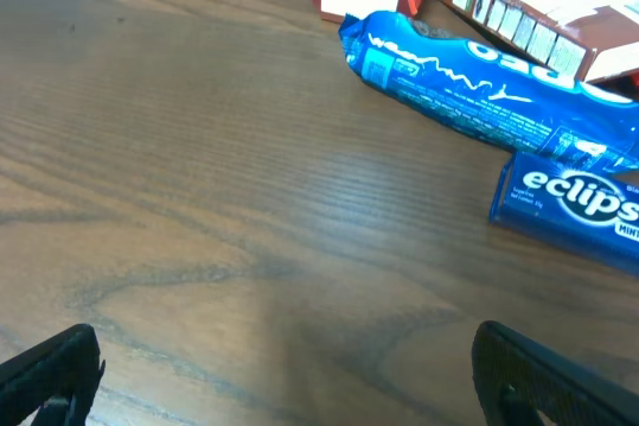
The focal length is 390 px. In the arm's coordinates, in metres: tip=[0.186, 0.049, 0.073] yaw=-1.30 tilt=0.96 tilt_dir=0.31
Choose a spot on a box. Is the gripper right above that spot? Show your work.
Box: pixel (589, 37)
Going straight down, the gripper lands at: (290, 390)
Error right in the image ≈ 0.159 m
Error up in the image ≈ 0.164 m
Image right, in the arm's axes = (cos(yaw), sin(yaw)) = (cos(-1.30), sin(-1.30)) = (0.267, -0.964)
Image up, in the arm's axes = (-sin(yaw), cos(yaw)) = (0.964, 0.267)
Move = error right × image right + error up × image up = 0.159 × (0.267, -0.964) + 0.164 × (0.964, 0.267) = (0.201, -0.109) m
New position = tip + move = (0.186, 0.049) + (0.201, -0.109) = (0.387, -0.060) m
Distance to move = √(0.201² + (-0.109)²) = 0.229 m
Lined up (within 0.02 m)? 0.229 ≥ 0.02, so no
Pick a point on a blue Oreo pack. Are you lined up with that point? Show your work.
Blue Oreo pack: pixel (513, 105)
Going straight down, the gripper lands at: (290, 390)
Error right in the image ≈ 0.117 m
Error up in the image ≈ 0.131 m
Image right, in the arm's axes = (cos(yaw), sin(yaw)) = (cos(-1.30), sin(-1.30)) = (0.267, -0.964)
Image up, in the arm's axes = (-sin(yaw), cos(yaw)) = (0.964, 0.267)
Move = error right × image right + error up × image up = 0.117 × (0.267, -0.964) + 0.131 × (0.964, 0.267) = (0.158, -0.078) m
New position = tip + move = (0.186, 0.049) + (0.158, -0.078) = (0.344, -0.029) m
Distance to move = √(0.158² + (-0.078)²) = 0.176 m
Lined up (within 0.02 m)? 0.176 ≥ 0.02, so no
